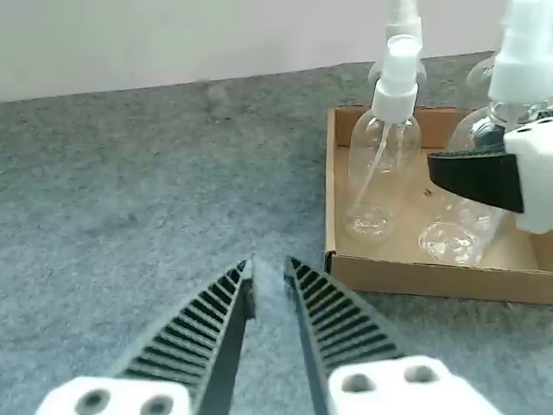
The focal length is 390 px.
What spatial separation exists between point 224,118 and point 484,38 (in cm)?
30.7

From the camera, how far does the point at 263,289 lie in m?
0.130

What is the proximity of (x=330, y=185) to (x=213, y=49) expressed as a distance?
23.6 cm

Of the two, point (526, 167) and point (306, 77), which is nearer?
point (526, 167)

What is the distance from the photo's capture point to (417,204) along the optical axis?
0.304 metres

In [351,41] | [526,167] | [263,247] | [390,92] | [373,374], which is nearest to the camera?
[373,374]

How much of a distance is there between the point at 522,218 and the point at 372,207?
5.09 inches

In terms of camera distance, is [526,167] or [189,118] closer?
[526,167]

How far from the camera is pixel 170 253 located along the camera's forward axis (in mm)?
284

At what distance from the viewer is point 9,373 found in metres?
0.232

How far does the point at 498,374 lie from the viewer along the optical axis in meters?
0.220

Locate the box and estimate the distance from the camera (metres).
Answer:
(415, 277), 0.233 metres

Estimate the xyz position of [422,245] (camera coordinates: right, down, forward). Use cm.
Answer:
(10.4, 2.7, 27.9)

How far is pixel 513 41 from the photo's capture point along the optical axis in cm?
16.1

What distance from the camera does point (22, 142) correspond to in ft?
1.238

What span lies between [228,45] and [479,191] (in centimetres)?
32.8

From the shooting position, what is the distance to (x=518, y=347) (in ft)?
0.751

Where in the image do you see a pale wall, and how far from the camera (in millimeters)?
[174, 35], 400 millimeters

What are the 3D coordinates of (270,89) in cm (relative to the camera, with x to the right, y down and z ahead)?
(-0.7, -12.7, 42.0)
